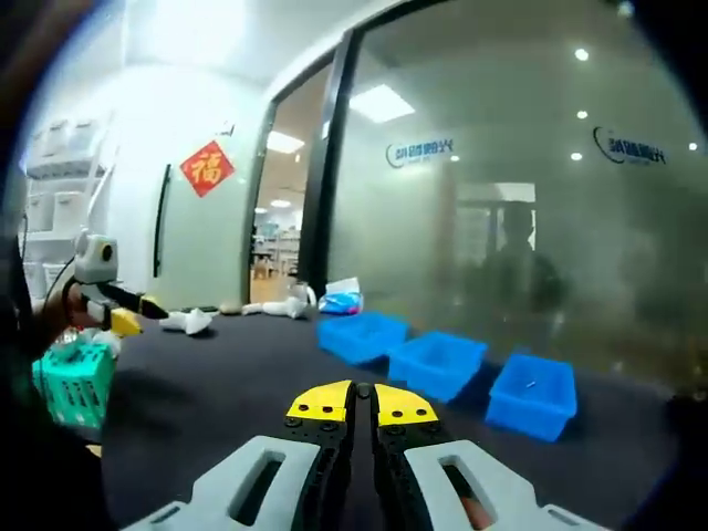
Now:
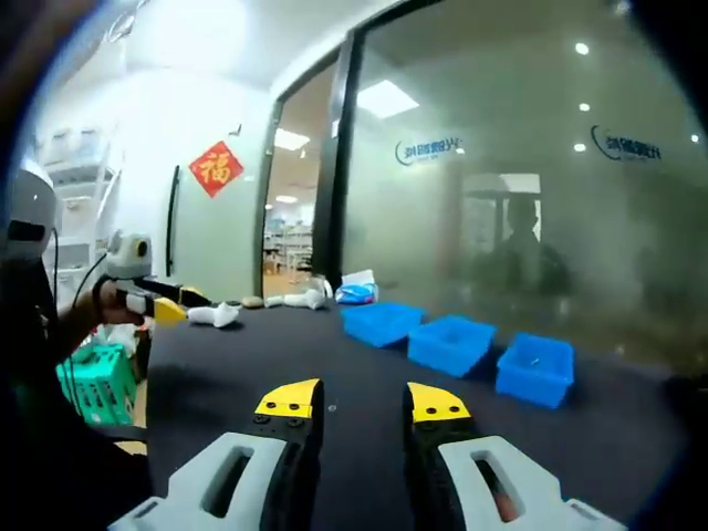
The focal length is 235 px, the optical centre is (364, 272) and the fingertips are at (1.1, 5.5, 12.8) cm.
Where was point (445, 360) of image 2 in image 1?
[430, 382]
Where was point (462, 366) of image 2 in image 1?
[449, 390]
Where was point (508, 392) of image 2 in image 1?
[500, 421]
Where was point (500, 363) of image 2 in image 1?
[493, 391]
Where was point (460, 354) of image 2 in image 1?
[447, 376]
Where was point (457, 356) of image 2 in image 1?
[443, 379]
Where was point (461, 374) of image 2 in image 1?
[448, 399]
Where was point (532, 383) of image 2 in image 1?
[529, 413]
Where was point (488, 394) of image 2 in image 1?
[477, 421]
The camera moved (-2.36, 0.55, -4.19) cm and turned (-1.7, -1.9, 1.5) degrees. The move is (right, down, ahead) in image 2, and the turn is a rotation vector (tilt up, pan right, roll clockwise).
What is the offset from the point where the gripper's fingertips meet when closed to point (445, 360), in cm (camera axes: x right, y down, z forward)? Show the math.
Match in image 1: (430, 382)
Lens distortion: too large to triangulate
Estimated depth ~ 34.3 cm
Right of the camera ~ 12.9 cm
Down from the camera ~ 14.0 cm
From the fingertips = (right, down, depth) - fingertips = (12.9, 14.0, 34.3) - (1.1, 5.5, 12.8) = (11.8, 8.5, 21.5) cm
Between the fingers? no
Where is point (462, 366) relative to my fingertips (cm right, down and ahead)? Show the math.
Match in image 1: (449, 390)
Lens distortion: too large to triangulate
Estimated depth ~ 32.6 cm
Right of the camera ~ 15.4 cm
Down from the camera ~ 14.8 cm
From the fingertips = (right, down, depth) - fingertips = (15.4, 14.8, 32.6) - (1.1, 5.5, 12.8) = (14.3, 9.3, 19.8) cm
Between the fingers? no
